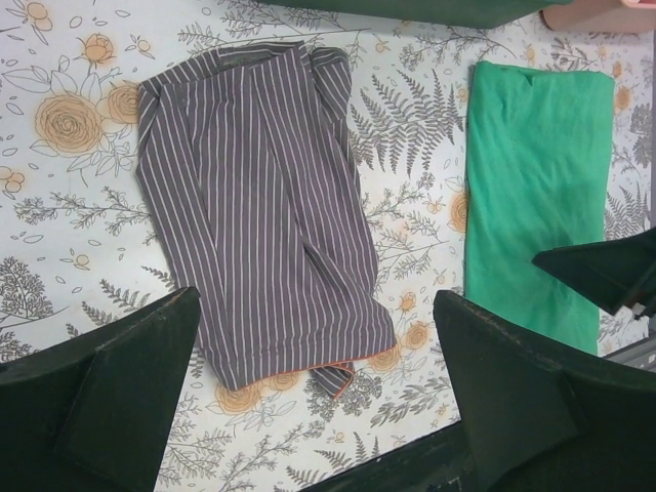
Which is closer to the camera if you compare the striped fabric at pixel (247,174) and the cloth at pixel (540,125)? The striped fabric
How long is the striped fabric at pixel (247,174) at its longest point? About 10.1 inches
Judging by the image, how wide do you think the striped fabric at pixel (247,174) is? About 6.3 inches
